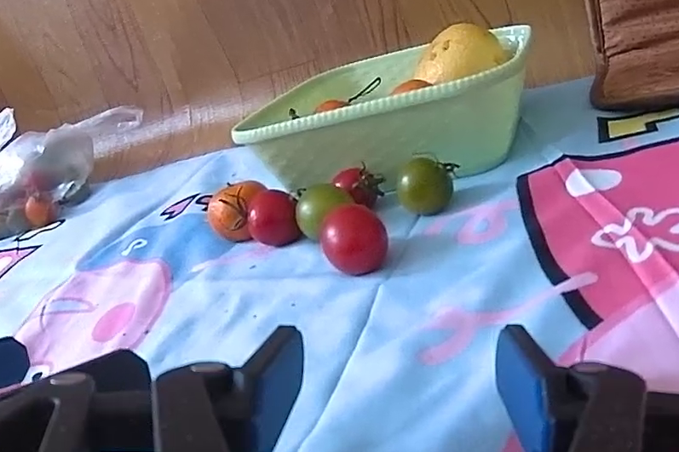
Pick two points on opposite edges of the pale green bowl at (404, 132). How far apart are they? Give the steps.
Real size ≈ 14.9 cm
Edge pixels: (255, 152), (522, 93)
Apparent size = √((522 - 255)² + (152 - 93)²) = 273 px
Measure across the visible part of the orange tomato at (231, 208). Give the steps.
Real size ≈ 3.1 cm
Edge pixels: (224, 238), (238, 183)
Apparent size = √((238 - 224)² + (238 - 183)²) = 57 px
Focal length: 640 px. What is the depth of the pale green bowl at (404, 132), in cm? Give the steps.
Distance = focal length · real size / apparent size = 640 · 14.9 / 273 = 34.9 cm
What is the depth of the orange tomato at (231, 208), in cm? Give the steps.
Distance = focal length · real size / apparent size = 640 · 3.1 / 57 = 34.8 cm
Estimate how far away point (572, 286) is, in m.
0.211
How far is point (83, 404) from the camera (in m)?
0.080
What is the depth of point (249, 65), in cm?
58.1
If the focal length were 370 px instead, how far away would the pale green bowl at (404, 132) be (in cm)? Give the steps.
Distance = focal length · real size / apparent size = 370 · 14.9 / 273 = 20.2 cm
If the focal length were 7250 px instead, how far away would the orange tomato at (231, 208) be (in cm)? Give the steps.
Distance = focal length · real size / apparent size = 7250 · 3.1 / 57 = 394.3 cm
